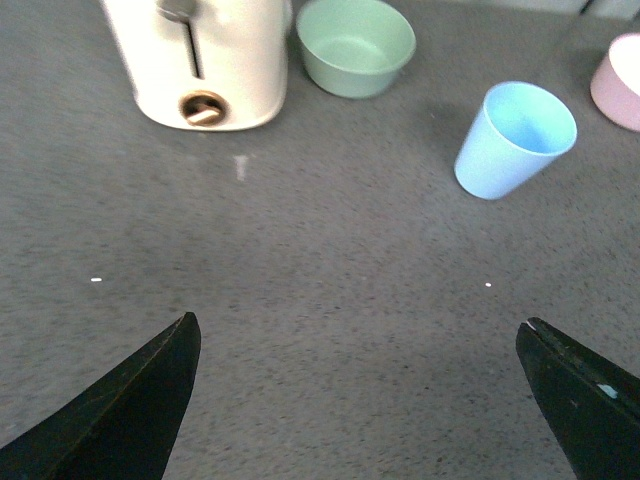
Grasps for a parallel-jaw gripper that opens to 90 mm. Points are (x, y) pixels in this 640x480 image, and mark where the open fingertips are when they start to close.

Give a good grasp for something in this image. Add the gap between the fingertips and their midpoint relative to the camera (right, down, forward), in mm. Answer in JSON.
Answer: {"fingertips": [[467, 113], [557, 170]], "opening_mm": 90, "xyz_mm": [166, -91, 343]}

